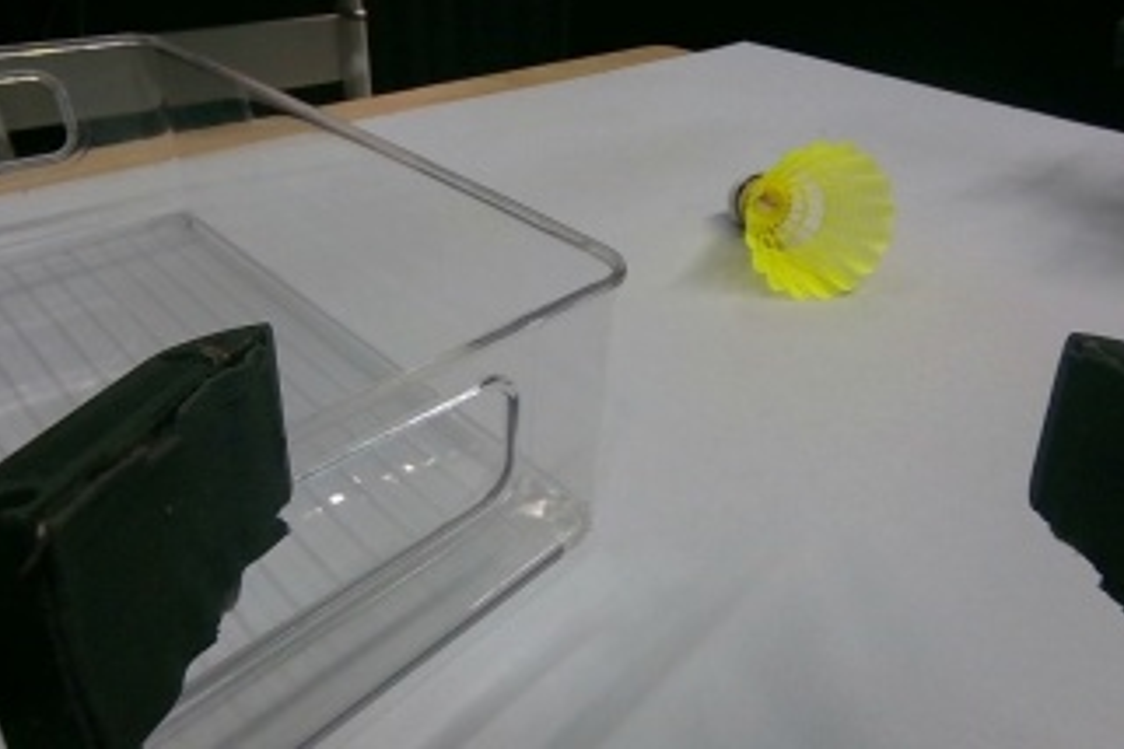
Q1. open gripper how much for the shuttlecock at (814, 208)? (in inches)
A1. About 2.5 in, judging by the image.

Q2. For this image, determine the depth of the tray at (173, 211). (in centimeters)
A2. Somewhere near 33.7 cm.

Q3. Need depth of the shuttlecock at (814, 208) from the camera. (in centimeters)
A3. It's roughly 32.6 cm from the lens.

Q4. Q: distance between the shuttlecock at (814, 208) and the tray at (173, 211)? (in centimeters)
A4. ~28.2 cm

